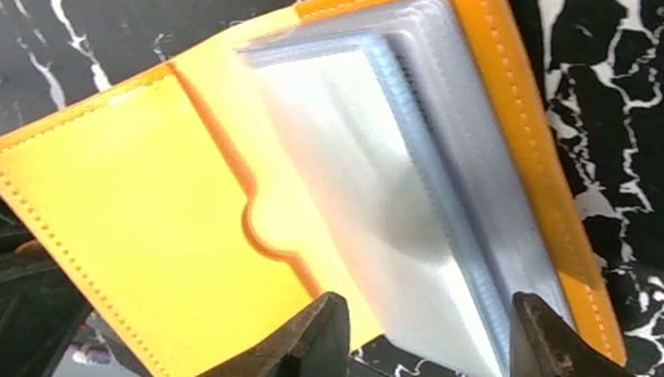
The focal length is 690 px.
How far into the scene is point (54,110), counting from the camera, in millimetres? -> Roughly 286 millimetres
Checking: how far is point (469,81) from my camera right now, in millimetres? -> Roughly 133 millimetres
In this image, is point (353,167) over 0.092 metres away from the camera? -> Yes
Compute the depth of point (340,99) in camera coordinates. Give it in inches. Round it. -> Roughly 6 inches
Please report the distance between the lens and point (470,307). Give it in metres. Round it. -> Roughly 0.16 metres
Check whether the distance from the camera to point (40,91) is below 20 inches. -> Yes
